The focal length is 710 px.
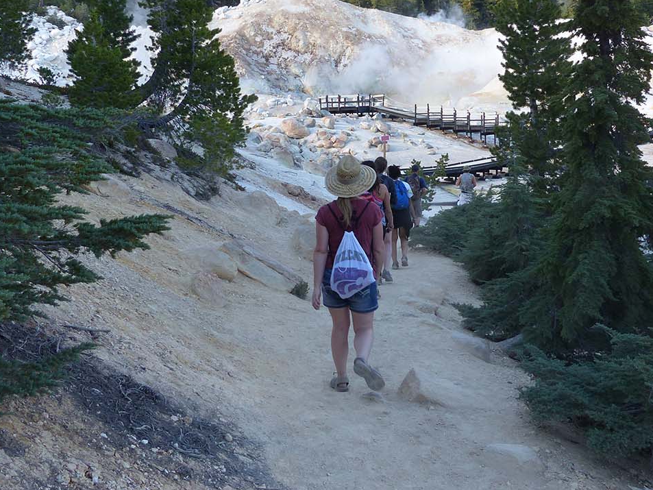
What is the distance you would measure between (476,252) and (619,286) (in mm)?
5365

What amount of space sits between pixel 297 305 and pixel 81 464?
6.05 metres

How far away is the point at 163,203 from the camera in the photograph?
13.3m

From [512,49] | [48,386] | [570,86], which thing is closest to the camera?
[48,386]

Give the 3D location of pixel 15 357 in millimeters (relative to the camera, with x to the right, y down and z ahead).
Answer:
(-1827, 651, 4338)

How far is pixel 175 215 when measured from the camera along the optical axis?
12485 mm

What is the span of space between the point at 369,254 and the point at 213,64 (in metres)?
15.6

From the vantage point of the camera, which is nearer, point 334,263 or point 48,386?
point 48,386

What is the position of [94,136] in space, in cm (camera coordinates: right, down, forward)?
(-200, -95, 619)

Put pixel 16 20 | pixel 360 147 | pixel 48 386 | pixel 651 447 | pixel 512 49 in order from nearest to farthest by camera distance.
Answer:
pixel 48 386 → pixel 651 447 → pixel 512 49 → pixel 16 20 → pixel 360 147

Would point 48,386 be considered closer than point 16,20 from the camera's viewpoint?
Yes

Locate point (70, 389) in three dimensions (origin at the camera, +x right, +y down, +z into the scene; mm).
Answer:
(-1606, 901, 4644)

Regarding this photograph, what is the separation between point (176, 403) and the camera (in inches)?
210

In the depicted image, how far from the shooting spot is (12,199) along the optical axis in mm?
4154

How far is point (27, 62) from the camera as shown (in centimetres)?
4003

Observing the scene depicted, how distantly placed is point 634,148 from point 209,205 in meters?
9.59

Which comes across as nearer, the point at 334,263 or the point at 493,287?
the point at 334,263

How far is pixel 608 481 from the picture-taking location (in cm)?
535

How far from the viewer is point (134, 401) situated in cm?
500

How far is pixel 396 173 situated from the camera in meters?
11.5

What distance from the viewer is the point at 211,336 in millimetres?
7568

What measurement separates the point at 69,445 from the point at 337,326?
2652 mm

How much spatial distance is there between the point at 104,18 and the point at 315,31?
40819mm
